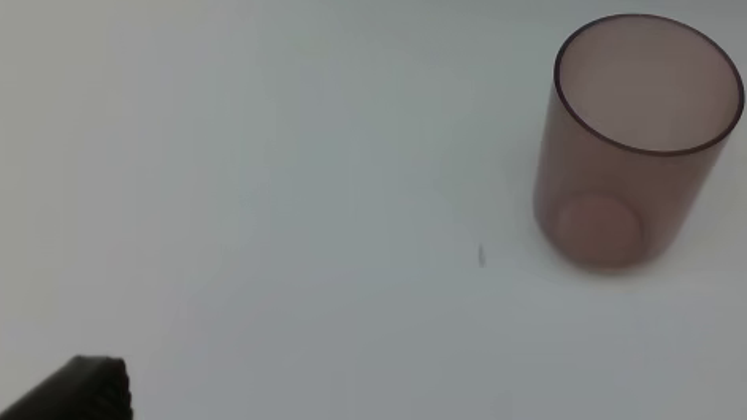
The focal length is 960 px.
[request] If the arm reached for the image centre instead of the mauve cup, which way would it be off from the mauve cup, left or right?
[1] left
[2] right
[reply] [1]
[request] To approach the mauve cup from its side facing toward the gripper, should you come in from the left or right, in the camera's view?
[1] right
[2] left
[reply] [2]
